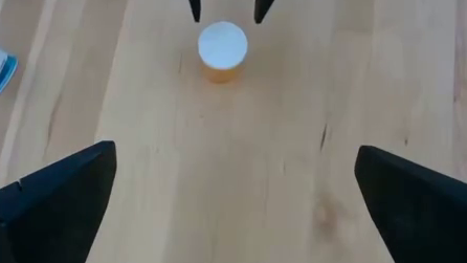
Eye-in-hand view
the pale translucent cap near column 222, row 40_width: 0.045 m
